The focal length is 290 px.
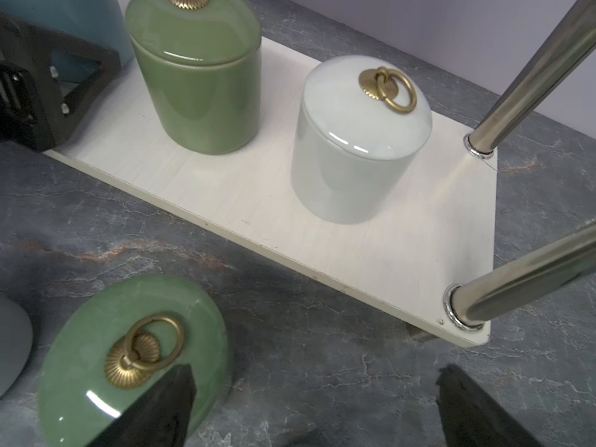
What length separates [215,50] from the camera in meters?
0.159

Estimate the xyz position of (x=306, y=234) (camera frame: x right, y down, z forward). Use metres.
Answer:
(0.007, 0.007, 0.203)

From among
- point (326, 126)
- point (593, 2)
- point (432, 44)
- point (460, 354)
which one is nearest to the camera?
point (326, 126)

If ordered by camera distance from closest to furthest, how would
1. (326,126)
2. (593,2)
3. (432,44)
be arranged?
(326,126), (593,2), (432,44)

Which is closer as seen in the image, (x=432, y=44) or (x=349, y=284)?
(x=349, y=284)

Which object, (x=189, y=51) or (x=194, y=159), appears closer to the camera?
(x=189, y=51)

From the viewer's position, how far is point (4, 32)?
15.1 cm

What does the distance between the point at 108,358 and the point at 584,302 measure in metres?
0.415

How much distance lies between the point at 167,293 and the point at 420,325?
159 millimetres

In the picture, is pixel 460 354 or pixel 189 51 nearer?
pixel 189 51

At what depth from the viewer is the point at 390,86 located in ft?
0.475

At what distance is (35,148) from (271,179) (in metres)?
0.143

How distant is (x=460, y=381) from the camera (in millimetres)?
81

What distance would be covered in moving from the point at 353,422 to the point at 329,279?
0.106 meters

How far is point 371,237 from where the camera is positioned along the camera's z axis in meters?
0.209

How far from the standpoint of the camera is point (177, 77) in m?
0.164

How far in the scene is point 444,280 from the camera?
201mm

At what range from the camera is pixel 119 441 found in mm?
66

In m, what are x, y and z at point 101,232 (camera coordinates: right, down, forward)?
(-0.165, 0.007, 0.252)

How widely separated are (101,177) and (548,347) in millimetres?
403

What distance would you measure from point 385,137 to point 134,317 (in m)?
0.146

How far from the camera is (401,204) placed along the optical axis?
22.6 centimetres

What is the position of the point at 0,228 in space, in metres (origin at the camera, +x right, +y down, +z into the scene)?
(-0.238, 0.003, 0.243)
